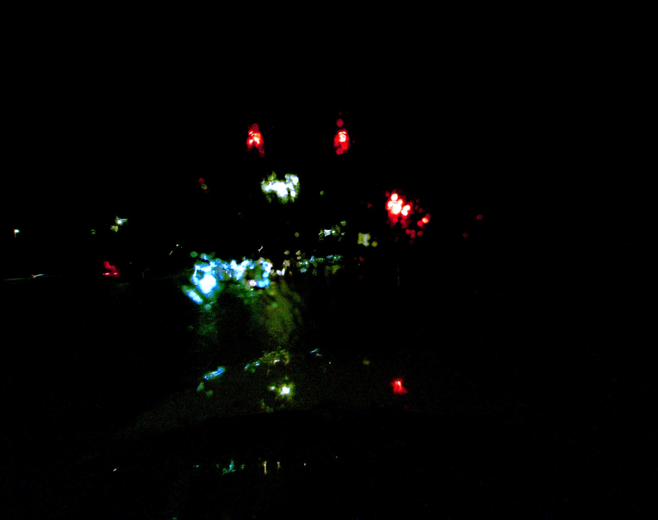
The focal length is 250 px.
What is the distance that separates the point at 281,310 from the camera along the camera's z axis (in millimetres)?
7470

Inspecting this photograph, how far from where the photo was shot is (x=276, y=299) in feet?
31.0

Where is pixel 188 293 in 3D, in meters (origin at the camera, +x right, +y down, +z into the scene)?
(-6.76, 1.60, 11.51)

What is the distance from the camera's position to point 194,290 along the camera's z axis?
12597mm

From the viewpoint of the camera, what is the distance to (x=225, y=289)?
1881 centimetres

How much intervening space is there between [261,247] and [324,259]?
5104 centimetres

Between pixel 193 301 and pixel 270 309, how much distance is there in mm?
3634

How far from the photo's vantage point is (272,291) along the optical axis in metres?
11.9

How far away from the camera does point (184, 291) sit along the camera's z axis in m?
12.8

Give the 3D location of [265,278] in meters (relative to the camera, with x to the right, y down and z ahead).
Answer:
(-5.48, 1.58, 19.94)

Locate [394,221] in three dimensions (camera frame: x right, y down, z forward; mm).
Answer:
(7086, -4231, 28506)

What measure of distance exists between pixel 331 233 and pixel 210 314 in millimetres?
64167

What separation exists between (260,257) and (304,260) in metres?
37.7

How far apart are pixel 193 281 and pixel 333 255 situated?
48.3 m

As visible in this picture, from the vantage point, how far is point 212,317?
661 centimetres

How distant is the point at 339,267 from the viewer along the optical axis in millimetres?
70895

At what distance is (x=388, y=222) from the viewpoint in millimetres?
9779
